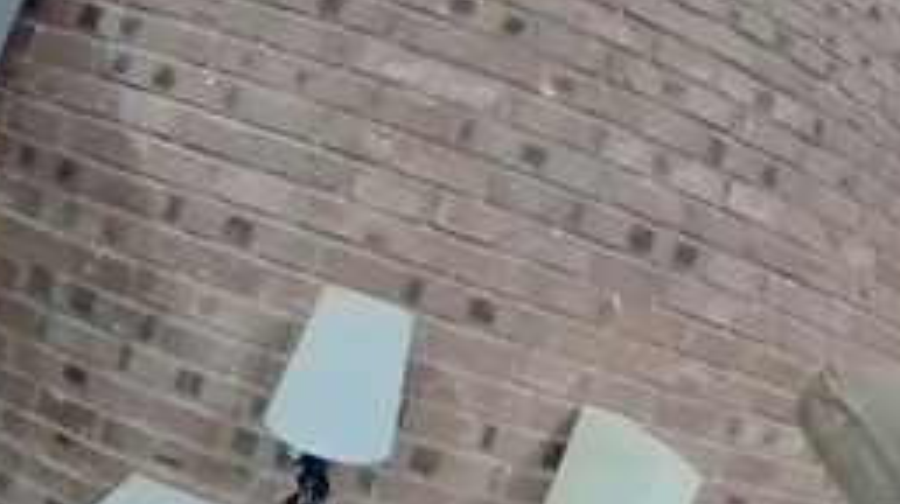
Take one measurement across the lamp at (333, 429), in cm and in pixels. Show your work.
Actual span: about 14.6 cm
Opposite edges: (266, 414), (389, 442)
Span in pixels = sqrt((389 - 266)^2 + (442 - 414)^2) = 126 px
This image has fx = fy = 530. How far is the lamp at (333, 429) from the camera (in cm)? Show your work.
Depth = focal length * actual span / span in pixels = 530 * 14.6 / 126 = 61.4 cm
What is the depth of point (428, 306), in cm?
74.8
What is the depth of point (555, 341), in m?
0.77
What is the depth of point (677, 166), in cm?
78.3
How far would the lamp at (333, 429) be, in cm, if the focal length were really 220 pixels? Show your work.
Depth = focal length * actual span / span in pixels = 220 * 14.6 / 126 = 25.5 cm
